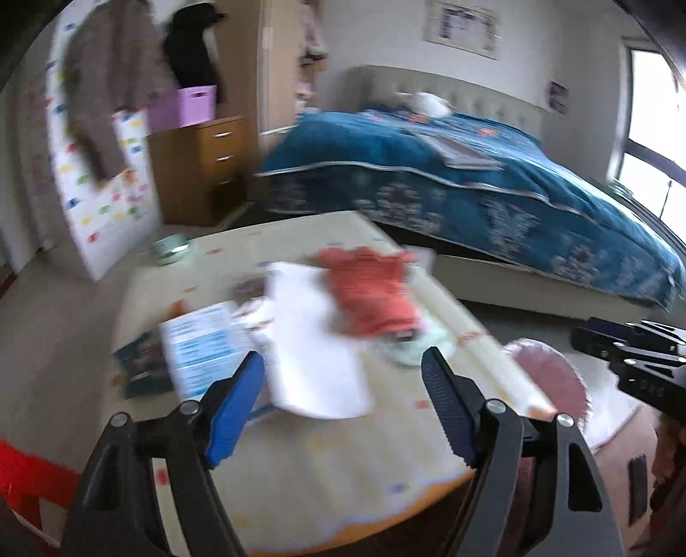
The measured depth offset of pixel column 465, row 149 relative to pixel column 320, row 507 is 41.7 centimetres.
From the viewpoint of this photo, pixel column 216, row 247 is 40.7 centimetres away.
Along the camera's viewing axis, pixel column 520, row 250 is 59.7 centimetres out.
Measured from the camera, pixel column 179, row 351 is 18.3 centimetres away.
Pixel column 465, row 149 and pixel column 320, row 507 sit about 74.8 centimetres from each other.
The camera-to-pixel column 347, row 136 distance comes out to 50.0 centimetres.
